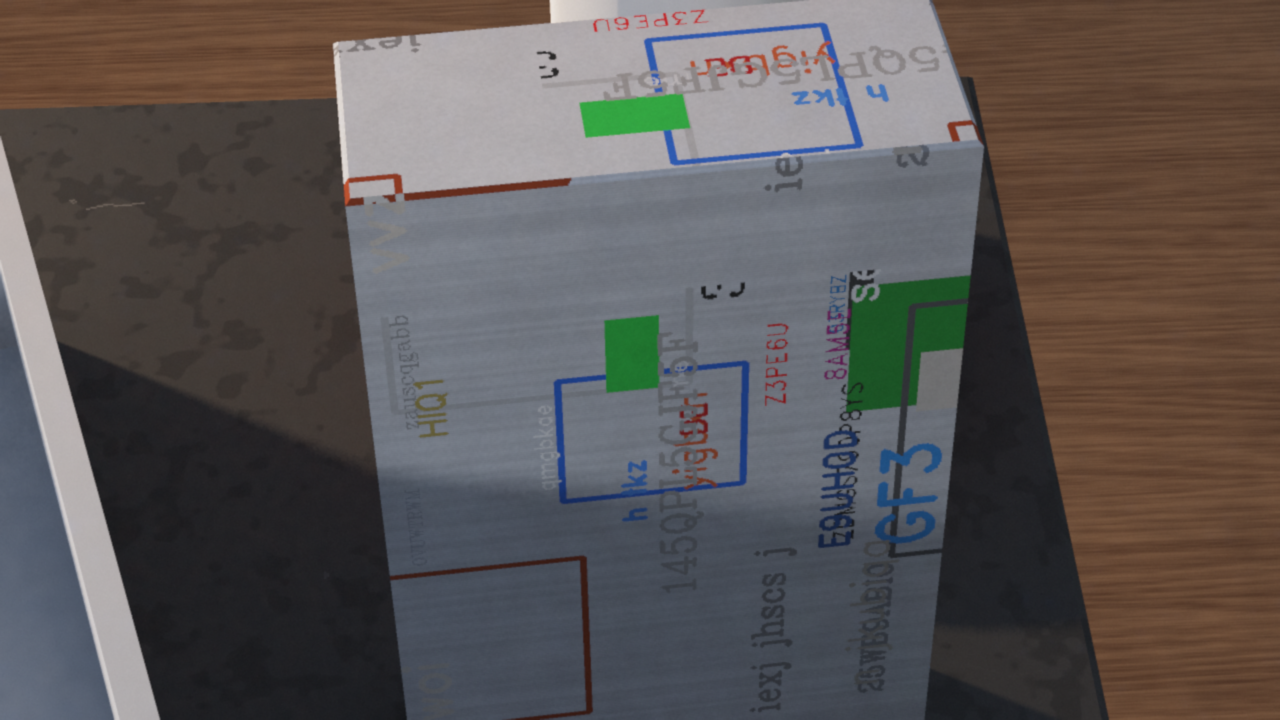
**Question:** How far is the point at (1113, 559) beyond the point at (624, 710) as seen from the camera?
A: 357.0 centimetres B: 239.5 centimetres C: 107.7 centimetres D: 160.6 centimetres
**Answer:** C

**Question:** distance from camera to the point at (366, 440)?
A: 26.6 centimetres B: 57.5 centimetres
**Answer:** B

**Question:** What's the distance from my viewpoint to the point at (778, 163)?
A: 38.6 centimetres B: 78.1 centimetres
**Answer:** A

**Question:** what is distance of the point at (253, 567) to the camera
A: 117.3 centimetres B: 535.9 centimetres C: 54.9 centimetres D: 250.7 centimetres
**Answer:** C

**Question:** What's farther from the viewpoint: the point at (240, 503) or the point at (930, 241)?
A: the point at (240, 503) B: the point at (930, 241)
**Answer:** A

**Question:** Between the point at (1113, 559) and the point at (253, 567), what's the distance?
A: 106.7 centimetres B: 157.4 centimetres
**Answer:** A

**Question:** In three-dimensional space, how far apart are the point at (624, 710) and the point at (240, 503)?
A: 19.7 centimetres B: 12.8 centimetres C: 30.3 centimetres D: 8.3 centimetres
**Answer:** B

